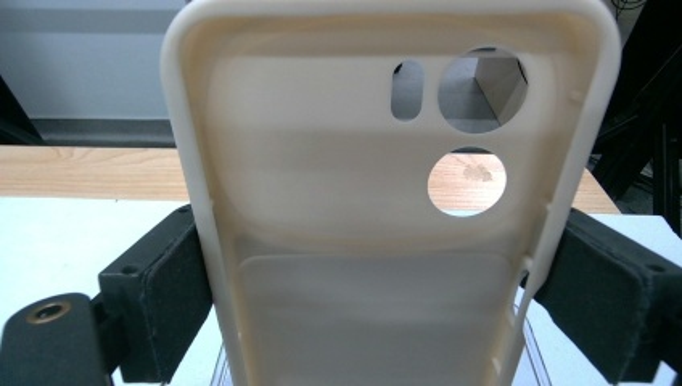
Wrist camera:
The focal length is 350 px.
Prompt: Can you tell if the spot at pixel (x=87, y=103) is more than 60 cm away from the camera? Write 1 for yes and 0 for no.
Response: 1

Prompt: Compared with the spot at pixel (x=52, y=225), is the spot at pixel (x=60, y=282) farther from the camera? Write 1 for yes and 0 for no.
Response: 0

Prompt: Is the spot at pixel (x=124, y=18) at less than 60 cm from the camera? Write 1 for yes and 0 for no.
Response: 0

